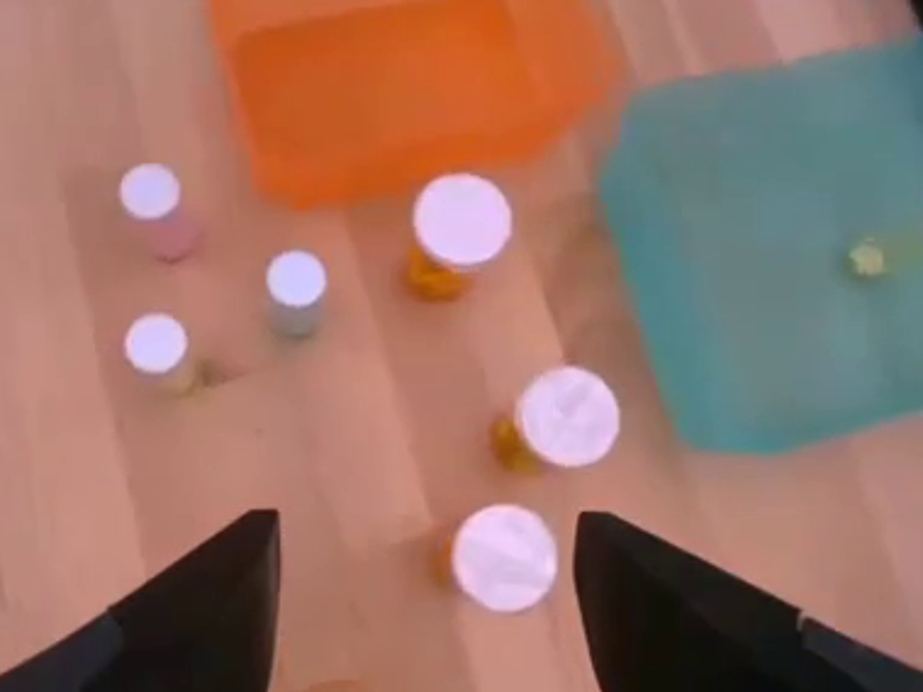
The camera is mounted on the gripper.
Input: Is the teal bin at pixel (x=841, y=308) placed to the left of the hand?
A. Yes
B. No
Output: B
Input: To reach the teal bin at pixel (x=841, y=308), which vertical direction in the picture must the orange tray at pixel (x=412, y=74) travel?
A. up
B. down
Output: B
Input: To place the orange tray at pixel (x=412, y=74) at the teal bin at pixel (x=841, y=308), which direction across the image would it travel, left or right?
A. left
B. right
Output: B
